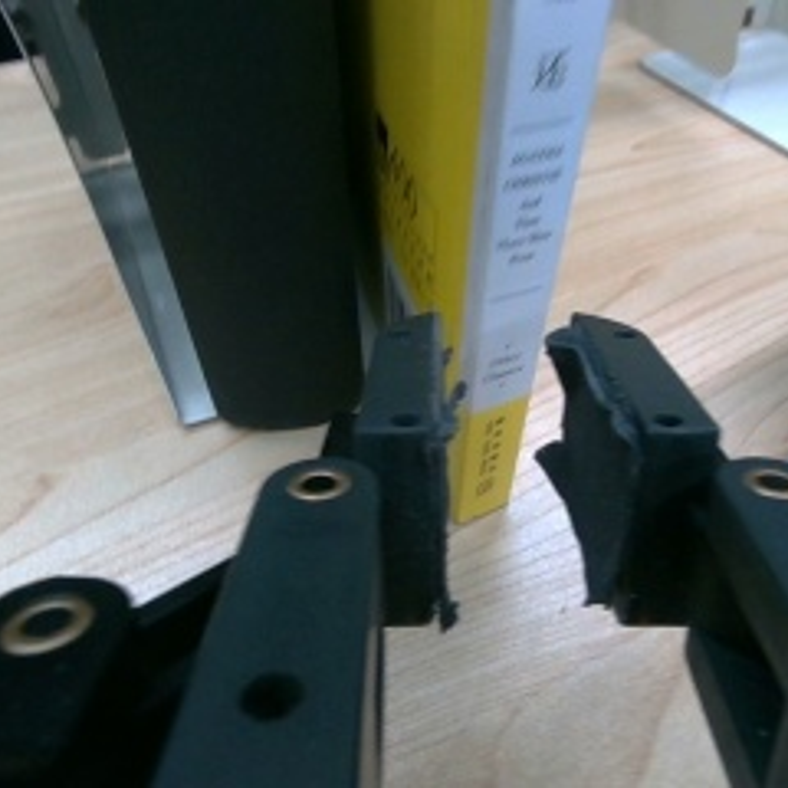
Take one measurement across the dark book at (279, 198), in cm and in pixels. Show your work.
Real size ≈ 3.7 cm
Endpoints: (155, 221), (352, 185)
Size in the image = √((352 − 155)² + (221 − 185)²) = 200 px
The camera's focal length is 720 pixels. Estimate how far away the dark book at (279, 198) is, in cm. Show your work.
Depth = focal length × real size ÷ size in the image = 720 × 3.7 ÷ 200 = 13.3 cm
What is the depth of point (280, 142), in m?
0.123
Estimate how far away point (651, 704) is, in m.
0.135
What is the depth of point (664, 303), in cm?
21.3
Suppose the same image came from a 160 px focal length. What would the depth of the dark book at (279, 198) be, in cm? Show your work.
Depth = focal length × real size ÷ size in the image = 160 × 3.7 ÷ 200 = 3.0 cm
